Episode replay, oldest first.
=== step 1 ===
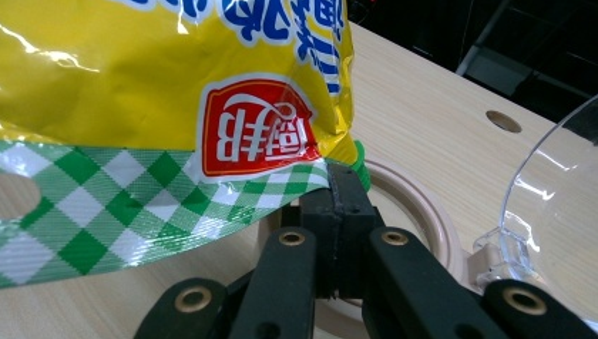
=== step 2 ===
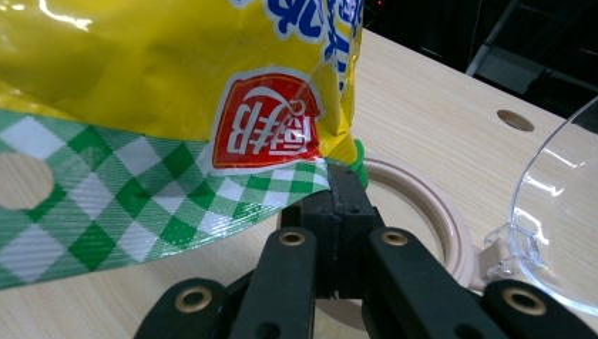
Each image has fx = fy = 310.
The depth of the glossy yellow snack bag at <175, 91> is 3.4 inches.
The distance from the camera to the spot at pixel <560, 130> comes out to 4.5 inches.
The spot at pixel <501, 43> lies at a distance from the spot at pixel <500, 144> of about 54.6 inches.
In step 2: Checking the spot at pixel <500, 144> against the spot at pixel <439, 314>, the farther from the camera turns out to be the spot at pixel <500, 144>.
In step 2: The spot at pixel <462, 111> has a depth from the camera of 16.0 inches.
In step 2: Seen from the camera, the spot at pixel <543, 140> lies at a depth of 15.6 inches.
